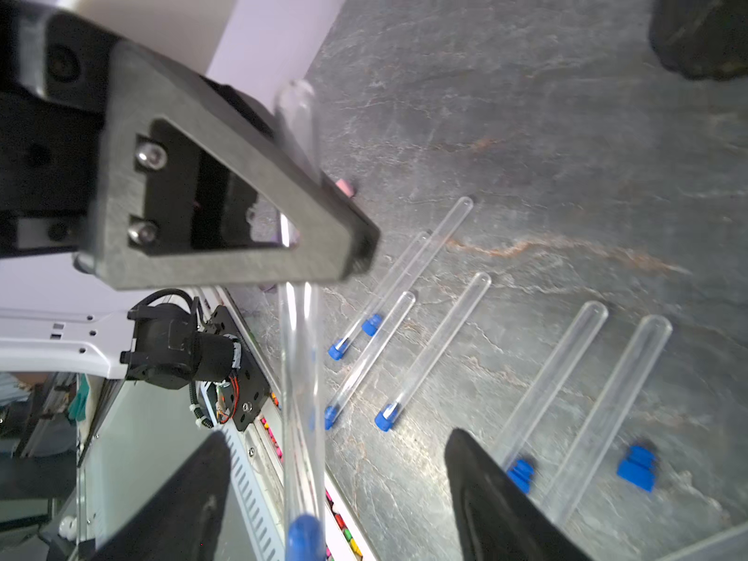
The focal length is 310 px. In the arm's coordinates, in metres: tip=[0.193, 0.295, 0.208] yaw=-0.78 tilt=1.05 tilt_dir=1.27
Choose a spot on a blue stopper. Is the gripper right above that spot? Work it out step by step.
Blue stopper: at (304, 532)
Going straight down, the gripper lands at: (502, 435)
Gap right in the picture ≈ -0.019 m
Gap up in the picture ≈ -0.023 m
Picture right, in the arm's axes = (cos(yaw), sin(yaw)) = (cos(-0.78), sin(-0.78)) = (0.711, -0.703)
Picture up, in the arm's axes = (-sin(yaw), cos(yaw)) = (0.703, 0.711)
Move = gap right × picture right + gap up × picture up = -0.019 × (0.711, -0.703) + (-0.023) × (0.703, 0.711) = (-0.030, -0.003) m
New position = tip + move = (0.193, 0.295) + (-0.030, -0.003) = (0.163, 0.292) m
Length of the move = √((-0.030)² + (-0.003)²) = 0.030 m
Lined up (within 0.02 m)? 0.030 ≥ 0.02, so no
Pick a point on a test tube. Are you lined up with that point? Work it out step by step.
Test tube: at (428, 355)
Going straight down, the gripper lands at: (502, 435)
Gap right in the picture ≈ -0.049 m
Gap up in the picture ≈ 0.060 m
Picture right, in the arm's axes = (cos(yaw), sin(yaw)) = (cos(-0.78), sin(-0.78)) = (0.711, -0.703)
Picture up, in the arm's axes = (-sin(yaw), cos(yaw)) = (0.703, 0.711)
Move = gap right × picture right + gap up × picture up = -0.049 × (0.711, -0.703) + 0.060 × (0.703, 0.711) = (0.007, 0.077) m
New position = tip + move = (0.193, 0.295) + (0.007, 0.077) = (0.200, 0.372) m
Length of the move = √(0.007² + 0.077²) = 0.077 m
Lined up (within 0.02 m)? 0.077 ≥ 0.02, so no
